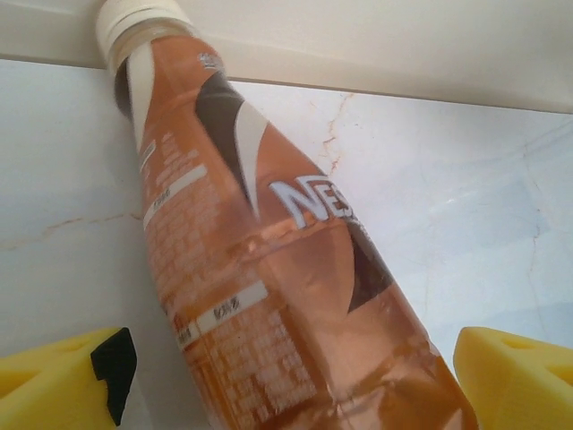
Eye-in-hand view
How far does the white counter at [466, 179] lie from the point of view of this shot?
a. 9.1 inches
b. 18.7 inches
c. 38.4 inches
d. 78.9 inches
a. 9.1 inches
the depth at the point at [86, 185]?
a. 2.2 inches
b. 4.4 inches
b. 4.4 inches
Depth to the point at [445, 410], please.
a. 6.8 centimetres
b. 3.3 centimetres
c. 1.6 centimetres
a. 6.8 centimetres
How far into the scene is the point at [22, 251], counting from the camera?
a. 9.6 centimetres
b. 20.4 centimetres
a. 9.6 centimetres
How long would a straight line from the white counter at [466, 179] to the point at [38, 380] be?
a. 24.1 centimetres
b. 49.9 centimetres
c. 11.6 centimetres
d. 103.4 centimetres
a. 24.1 centimetres
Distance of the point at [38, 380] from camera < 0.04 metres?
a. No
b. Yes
a. No
